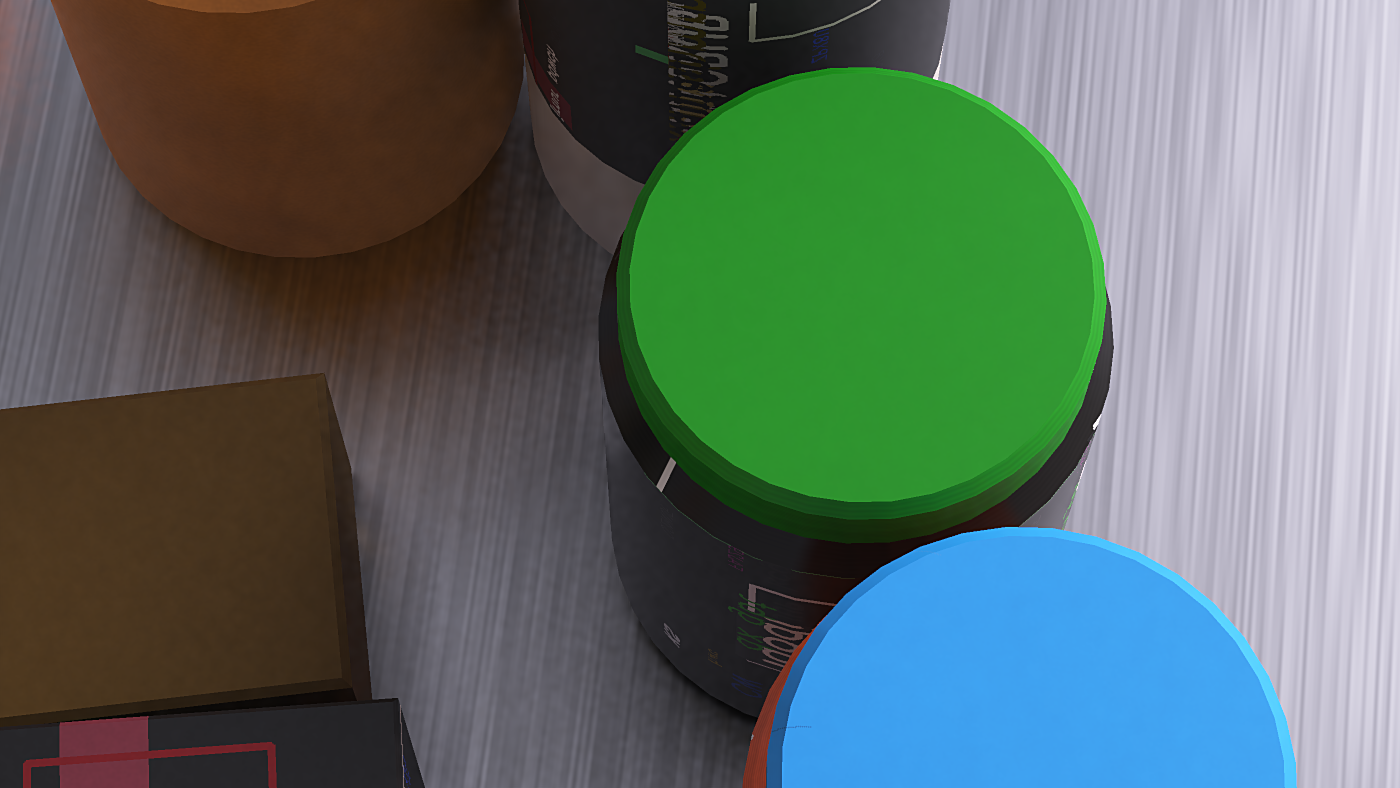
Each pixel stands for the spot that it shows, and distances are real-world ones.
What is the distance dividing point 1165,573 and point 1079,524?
13.6cm

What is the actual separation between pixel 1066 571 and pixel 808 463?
0.142 ft

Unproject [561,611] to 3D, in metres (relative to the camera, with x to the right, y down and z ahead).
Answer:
(-0.025, 0.039, 0.604)

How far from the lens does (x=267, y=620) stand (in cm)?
55.1

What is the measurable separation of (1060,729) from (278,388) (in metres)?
0.163

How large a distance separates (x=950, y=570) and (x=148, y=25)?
6.58 inches

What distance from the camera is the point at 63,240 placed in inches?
24.80

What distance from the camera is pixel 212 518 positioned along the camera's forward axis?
557 millimetres

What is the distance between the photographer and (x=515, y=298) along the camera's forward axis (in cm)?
62.6

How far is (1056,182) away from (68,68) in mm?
221

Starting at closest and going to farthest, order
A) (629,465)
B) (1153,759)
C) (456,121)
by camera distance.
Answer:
(1153,759)
(629,465)
(456,121)

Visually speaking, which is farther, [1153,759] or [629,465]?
[629,465]

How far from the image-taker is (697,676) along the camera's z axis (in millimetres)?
588

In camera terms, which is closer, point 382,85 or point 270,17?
point 270,17

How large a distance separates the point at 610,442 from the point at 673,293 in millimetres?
41

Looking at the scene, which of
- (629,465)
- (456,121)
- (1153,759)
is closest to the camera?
(1153,759)

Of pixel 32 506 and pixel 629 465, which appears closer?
pixel 629 465

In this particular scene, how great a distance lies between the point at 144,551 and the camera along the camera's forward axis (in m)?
0.555

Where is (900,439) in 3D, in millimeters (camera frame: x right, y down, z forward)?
(29, 7, 494)

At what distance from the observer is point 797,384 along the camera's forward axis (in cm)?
49.8

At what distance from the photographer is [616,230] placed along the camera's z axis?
617 mm

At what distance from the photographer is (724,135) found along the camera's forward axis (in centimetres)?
51.2

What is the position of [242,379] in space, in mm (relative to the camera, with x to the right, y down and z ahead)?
(-84, -3, 620)
